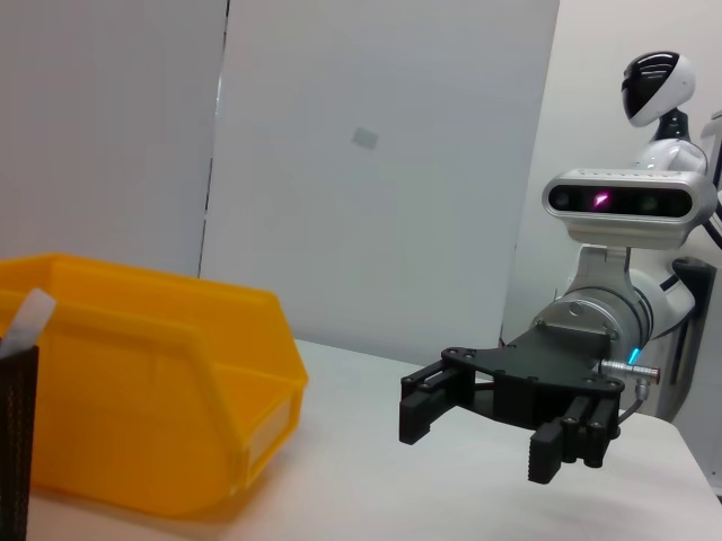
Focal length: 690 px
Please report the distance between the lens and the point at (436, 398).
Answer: About 14.3 in
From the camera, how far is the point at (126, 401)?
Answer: About 15.3 in
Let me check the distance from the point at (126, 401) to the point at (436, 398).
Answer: About 6.8 in
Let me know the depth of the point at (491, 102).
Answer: About 32.4 in
